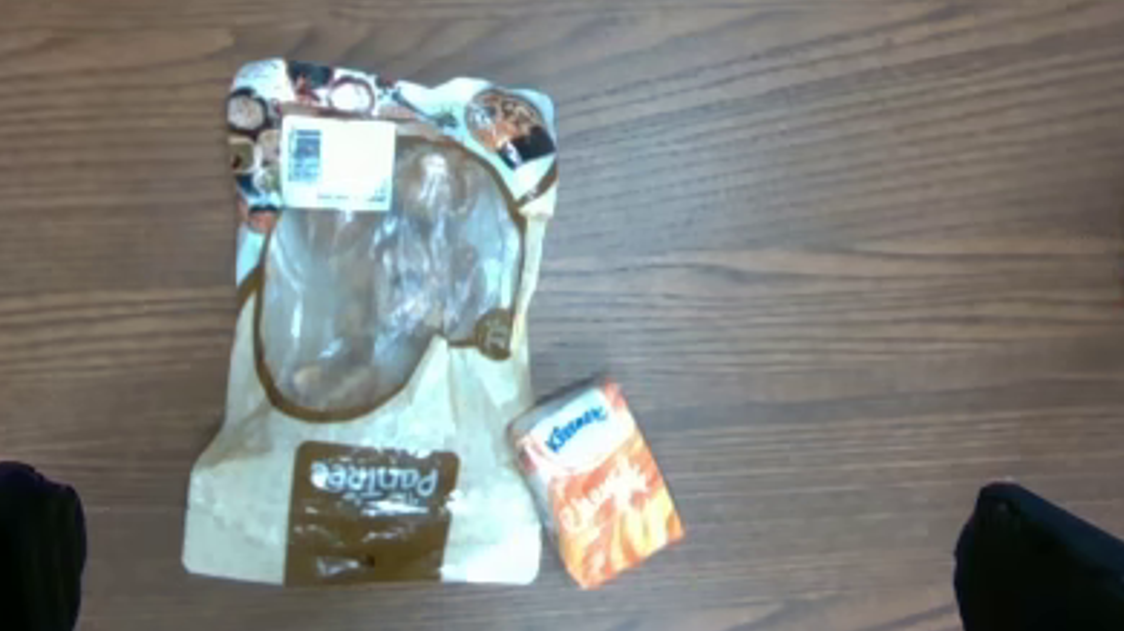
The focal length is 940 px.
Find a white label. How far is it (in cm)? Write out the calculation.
Position in the image: (335, 148)
Opposite edges: (283, 160), (393, 167)
Apparent size = sqrt((393 - 283)**2 + (167 - 160)**2) = 110 px
True size ~ 4.7 cm
Depth = focal length * true size / apparent size = 940 * 4.7 / 110 = 40.2 cm
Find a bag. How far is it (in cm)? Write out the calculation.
Position in the image: (355, 488)
Opposite edges: (359, 581), (404, 85)
Apparent size = sqrt((404 - 359)**2 + (581 - 85)**2) = 498 px
True size ~ 22.0 cm
Depth = focal length * true size / apparent size = 940 * 22.0 / 498 = 41.5 cm
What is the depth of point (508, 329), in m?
0.431
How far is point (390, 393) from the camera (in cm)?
40.3
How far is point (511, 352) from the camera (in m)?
0.429
